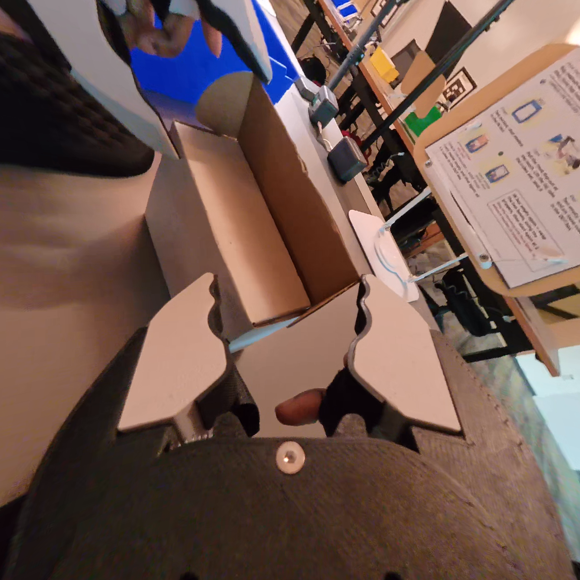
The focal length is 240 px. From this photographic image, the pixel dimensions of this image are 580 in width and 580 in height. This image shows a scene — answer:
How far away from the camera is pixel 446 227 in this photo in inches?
60.34

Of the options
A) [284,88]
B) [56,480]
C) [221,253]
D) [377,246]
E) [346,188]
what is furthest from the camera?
[346,188]

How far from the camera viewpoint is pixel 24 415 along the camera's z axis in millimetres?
141

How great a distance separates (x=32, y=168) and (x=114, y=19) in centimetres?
13.4

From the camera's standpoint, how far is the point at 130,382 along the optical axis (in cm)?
6.9

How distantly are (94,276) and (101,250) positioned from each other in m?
0.02

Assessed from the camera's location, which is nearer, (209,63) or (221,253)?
(221,253)

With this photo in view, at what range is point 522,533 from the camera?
4.3 centimetres

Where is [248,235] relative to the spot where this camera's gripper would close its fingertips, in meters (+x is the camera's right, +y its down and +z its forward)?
(-0.028, -0.028, 0.019)

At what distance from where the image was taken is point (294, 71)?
0.38 metres

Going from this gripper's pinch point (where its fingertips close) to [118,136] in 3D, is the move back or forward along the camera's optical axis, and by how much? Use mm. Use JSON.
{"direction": "forward", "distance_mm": 87}

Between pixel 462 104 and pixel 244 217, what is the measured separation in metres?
0.50

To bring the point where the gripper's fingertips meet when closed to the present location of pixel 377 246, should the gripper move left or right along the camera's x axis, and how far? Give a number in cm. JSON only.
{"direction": "right", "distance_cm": 19.1}

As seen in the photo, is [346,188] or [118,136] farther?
[346,188]

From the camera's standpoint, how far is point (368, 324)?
9.1 centimetres

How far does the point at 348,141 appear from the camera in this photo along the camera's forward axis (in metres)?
0.54

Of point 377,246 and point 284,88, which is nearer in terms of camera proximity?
point 284,88

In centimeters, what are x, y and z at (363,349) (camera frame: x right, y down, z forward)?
(2.4, 2.0, 8.0)

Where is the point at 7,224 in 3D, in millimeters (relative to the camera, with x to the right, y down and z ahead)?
(-198, -46, 170)

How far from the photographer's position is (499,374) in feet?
9.91

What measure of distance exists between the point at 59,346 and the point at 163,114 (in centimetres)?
29.5

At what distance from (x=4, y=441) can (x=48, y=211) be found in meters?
0.16

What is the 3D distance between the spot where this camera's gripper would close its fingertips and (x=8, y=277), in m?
0.18

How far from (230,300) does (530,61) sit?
1.924 ft

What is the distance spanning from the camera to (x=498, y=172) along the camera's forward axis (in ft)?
1.28

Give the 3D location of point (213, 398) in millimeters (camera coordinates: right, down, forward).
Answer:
(-21, 30, 68)

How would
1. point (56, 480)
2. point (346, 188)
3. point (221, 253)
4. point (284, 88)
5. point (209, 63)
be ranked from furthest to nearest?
point (346, 188) → point (284, 88) → point (209, 63) → point (221, 253) → point (56, 480)
